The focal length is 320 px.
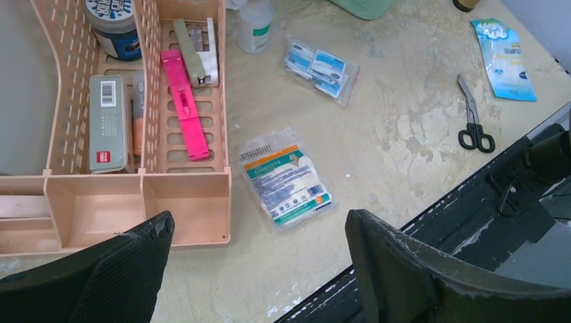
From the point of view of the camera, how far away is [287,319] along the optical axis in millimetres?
358

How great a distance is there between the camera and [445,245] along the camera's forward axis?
0.426m

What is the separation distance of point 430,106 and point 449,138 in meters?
0.059

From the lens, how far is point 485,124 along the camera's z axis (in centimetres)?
52.4

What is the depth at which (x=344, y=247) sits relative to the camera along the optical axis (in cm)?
40.2

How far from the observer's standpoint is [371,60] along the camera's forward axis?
52.3 cm

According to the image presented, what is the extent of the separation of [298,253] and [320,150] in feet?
0.469

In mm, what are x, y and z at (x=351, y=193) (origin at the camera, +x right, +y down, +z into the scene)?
(88, 43, 430)

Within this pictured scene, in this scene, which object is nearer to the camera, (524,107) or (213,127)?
(213,127)

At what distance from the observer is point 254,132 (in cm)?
43.3

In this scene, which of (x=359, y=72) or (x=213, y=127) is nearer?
(x=213, y=127)

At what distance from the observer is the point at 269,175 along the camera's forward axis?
16.06 inches

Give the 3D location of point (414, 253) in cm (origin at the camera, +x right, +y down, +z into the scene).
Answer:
(3.8, 2.7, 9.4)

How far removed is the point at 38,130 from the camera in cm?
30.9

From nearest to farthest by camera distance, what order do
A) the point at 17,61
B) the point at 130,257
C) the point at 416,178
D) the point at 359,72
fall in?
1. the point at 130,257
2. the point at 17,61
3. the point at 416,178
4. the point at 359,72

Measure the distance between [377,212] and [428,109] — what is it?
203mm

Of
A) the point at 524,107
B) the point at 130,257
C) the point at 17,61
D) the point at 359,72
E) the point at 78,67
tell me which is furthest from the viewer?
the point at 524,107

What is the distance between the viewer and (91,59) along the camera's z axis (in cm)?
38.9

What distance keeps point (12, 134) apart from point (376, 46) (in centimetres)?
50.3

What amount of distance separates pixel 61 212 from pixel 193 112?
0.182 m

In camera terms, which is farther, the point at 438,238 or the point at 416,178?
the point at 416,178

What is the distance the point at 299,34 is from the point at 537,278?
0.492 m

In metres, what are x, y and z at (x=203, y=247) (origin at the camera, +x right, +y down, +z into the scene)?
(-0.091, 0.096, 0.353)
